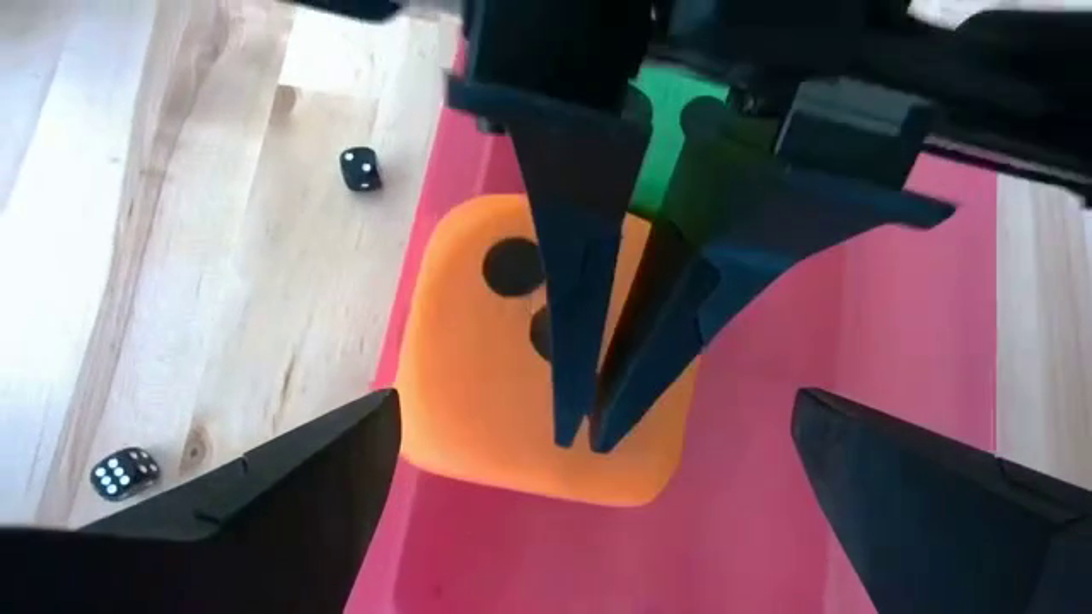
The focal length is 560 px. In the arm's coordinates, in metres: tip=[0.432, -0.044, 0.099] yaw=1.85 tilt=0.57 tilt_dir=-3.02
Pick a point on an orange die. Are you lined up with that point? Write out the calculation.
Orange die: pixel (497, 376)
Spot straight below the gripper: (598, 409)
Error right in the image ≈ -0.020 m
Error up in the image ≈ 0.009 m
Image right, in the arm's axes = (cos(yaw), sin(yaw)) = (cos(1.85), sin(1.85)) = (-0.276, 0.961)
Image up, in the arm's axes = (-sin(yaw), cos(yaw)) = (-0.961, -0.276)
Move = error right × image right + error up × image up = -0.020 × (-0.276, 0.961) + 0.009 × (-0.961, -0.276) = (-0.003, -0.022) m
Goal = tip + move = (0.432, -0.044) + (-0.003, -0.022) = (0.429, -0.066) m
Distance to move = √((-0.003)² + (-0.022)²) = 0.022 m
Lined up (within 0.02 m)? 0.022 ≥ 0.02, so no
